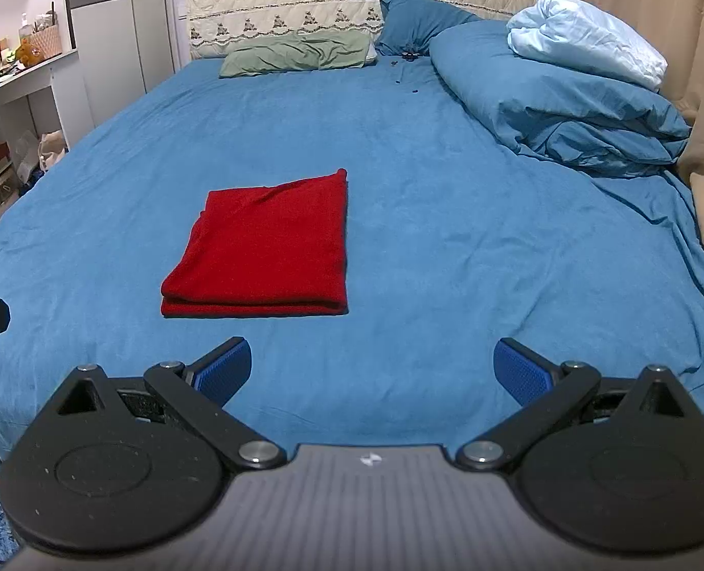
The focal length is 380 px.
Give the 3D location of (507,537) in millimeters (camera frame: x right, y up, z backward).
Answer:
(20, -34, -40)

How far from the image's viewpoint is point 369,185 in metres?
0.660

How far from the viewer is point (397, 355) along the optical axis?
39.3 centimetres

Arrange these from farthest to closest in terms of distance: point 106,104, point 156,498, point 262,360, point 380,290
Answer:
point 106,104, point 380,290, point 262,360, point 156,498

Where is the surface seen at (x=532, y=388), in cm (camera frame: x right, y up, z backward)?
(5.0, -3.0, -9.5)

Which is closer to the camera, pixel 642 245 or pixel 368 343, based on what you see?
pixel 368 343

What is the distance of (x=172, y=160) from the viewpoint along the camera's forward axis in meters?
0.781

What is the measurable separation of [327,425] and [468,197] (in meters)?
0.459

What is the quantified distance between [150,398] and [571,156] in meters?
0.824

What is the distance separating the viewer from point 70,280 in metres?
0.476

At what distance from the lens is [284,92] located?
1180 millimetres

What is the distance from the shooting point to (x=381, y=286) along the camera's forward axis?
1.539 feet

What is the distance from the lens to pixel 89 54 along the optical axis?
1.007m

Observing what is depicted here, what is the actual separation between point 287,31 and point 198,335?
5.542 feet

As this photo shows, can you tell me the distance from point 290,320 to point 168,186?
1.511 ft

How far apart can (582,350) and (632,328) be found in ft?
0.321

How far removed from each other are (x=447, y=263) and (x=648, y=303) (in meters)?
0.308

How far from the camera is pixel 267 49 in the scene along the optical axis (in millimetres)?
1354

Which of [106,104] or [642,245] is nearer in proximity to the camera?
[642,245]

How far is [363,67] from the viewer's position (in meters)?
1.413

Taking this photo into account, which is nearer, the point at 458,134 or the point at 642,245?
the point at 642,245

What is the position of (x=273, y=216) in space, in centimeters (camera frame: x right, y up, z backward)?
(-12.2, 10.6, -57.7)

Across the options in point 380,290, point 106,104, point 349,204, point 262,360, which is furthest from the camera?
point 106,104
